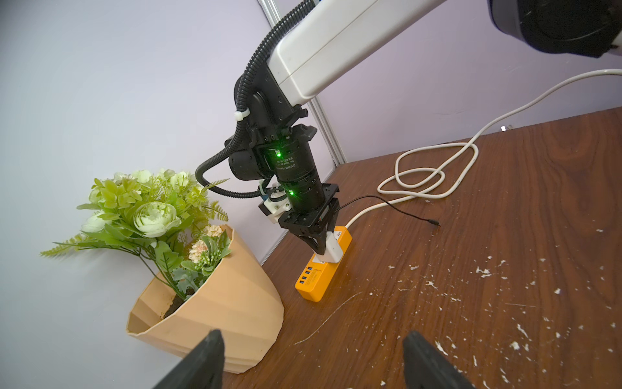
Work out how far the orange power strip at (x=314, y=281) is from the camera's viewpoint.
approximately 0.406 m
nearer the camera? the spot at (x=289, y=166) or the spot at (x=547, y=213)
the spot at (x=289, y=166)
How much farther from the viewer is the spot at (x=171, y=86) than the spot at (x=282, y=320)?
approximately 0.063 m
